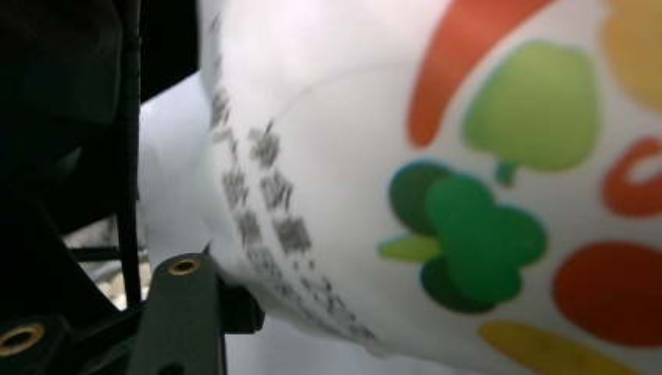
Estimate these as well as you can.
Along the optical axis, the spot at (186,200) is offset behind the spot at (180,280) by 5.6 inches.
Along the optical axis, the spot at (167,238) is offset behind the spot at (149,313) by 5.4 inches.
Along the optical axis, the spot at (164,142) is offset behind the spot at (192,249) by 3.3 inches.
